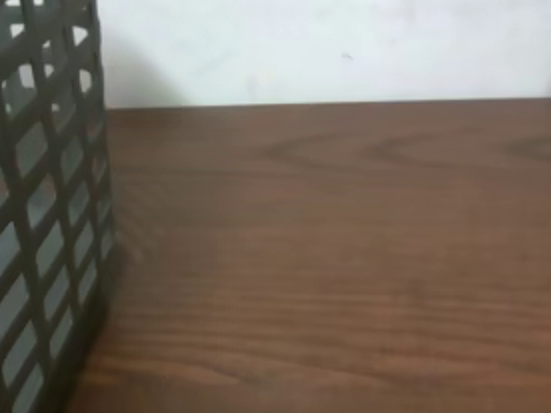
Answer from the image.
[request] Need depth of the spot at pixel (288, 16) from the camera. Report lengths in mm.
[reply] 553mm.
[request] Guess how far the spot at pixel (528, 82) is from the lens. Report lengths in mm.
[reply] 577mm.
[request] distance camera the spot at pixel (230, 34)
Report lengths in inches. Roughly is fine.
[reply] 22in.
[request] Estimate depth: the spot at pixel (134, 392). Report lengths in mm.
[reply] 322mm.
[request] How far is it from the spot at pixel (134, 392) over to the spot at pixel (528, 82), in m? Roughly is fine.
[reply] 0.44m.
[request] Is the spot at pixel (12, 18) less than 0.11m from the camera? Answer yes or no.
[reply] No.
